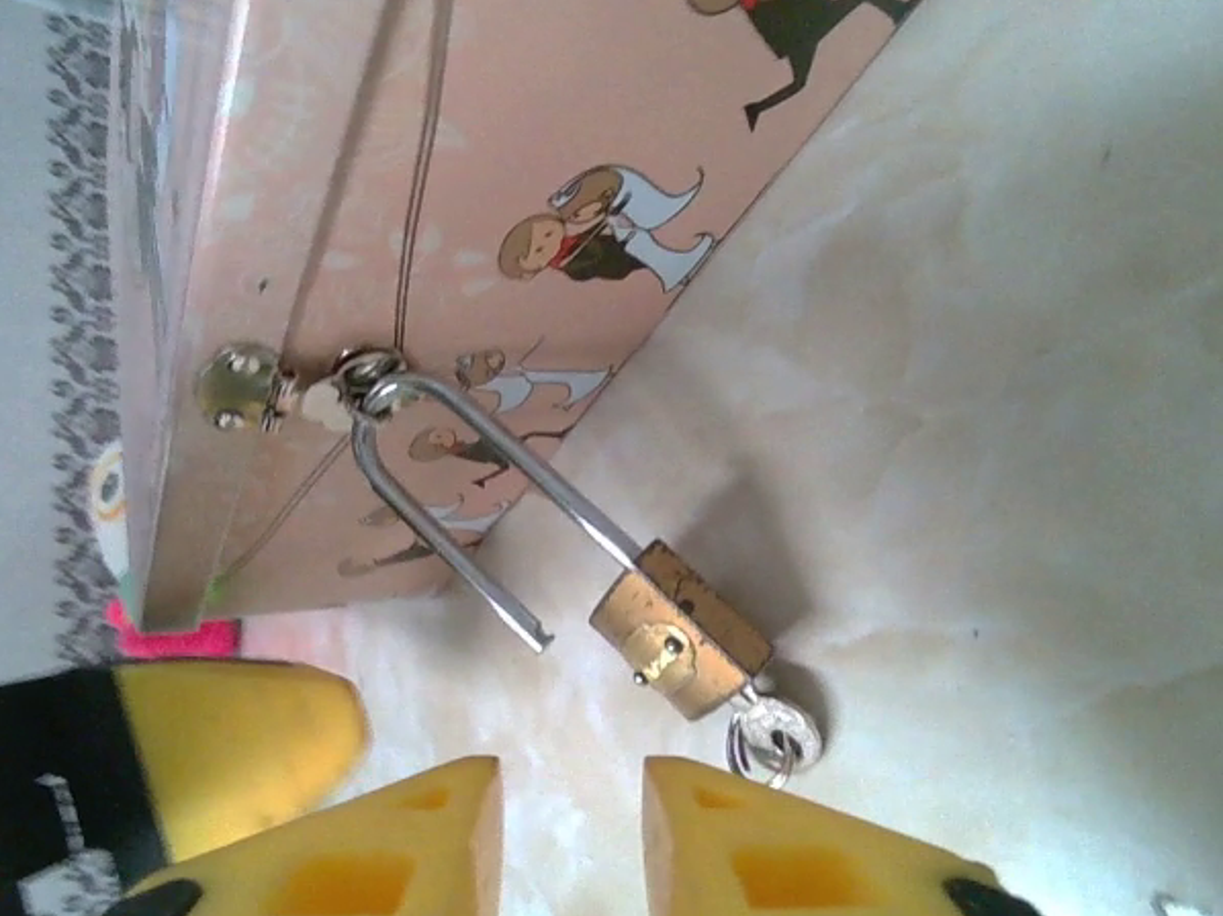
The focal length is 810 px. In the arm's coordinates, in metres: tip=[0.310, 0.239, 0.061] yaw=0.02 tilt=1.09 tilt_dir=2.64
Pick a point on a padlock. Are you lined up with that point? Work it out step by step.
Padlock: at (682, 634)
Where the gripper would land if lowered straight down: (870, 727)
Gap right in the picture ≈ -0.019 m
Gap up in the picture ≈ 0.013 m
Picture right, in the arm's axes = (cos(yaw), sin(yaw)) = (cos(0.02), sin(0.02)) = (1.000, 0.020)
Picture up, in the arm's axes = (-sin(yaw), cos(yaw)) = (-0.020, 1.000)
Move = gap right × picture right + gap up × picture up = -0.019 × (1.000, 0.020) + 0.013 × (-0.020, 1.000) = (-0.019, 0.013) m
Target = tip + move = (0.310, 0.239) + (-0.019, 0.013) = (0.291, 0.252) m
Length of the move = √((-0.019)² + 0.013²) = 0.023 m
Lined up (within 0.02 m)? 0.023 ≥ 0.02, so no
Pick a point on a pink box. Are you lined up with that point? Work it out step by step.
Pink box: at (428, 160)
Where the gripper would land if lowered straight down: (870, 727)
Gap right in the picture ≈ -0.022 m
Gap up in the picture ≈ 0.080 m
Picture right, in the arm's axes = (cos(yaw), sin(yaw)) = (cos(0.02), sin(0.02)) = (1.000, 0.020)
Picture up, in the arm's axes = (-sin(yaw), cos(yaw)) = (-0.020, 1.000)
Move = gap right × picture right + gap up × picture up = -0.022 × (1.000, 0.020) + 0.080 × (-0.020, 1.000) = (-0.024, 0.080) m
Target = tip + move = (0.310, 0.239) + (-0.024, 0.080) = (0.286, 0.319) m
Length of the move = √((-0.024)² + 0.080²) = 0.084 m
Lined up (within 0.02 m)? 0.084 ≥ 0.02, so no
